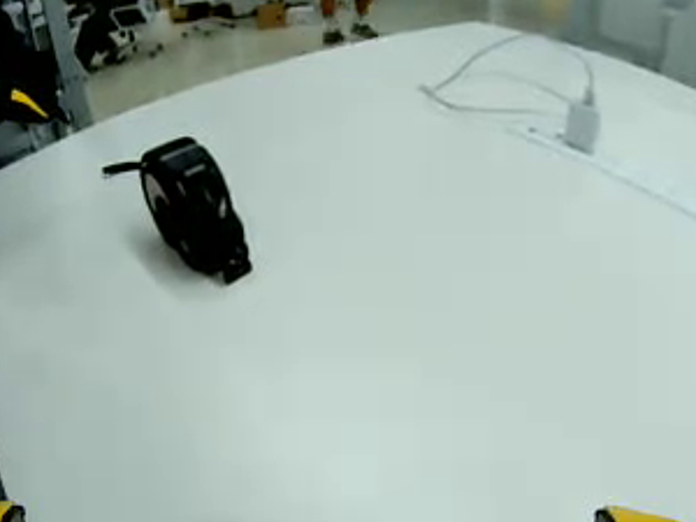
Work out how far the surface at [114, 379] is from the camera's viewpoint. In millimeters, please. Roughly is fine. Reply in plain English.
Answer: That's 264 mm.
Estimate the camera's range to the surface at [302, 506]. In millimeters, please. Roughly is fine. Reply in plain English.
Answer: That's 210 mm.
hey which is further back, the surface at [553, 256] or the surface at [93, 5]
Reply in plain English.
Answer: The surface at [93, 5] is deeper.
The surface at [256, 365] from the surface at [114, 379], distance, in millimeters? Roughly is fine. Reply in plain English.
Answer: My estimate is 87 mm.
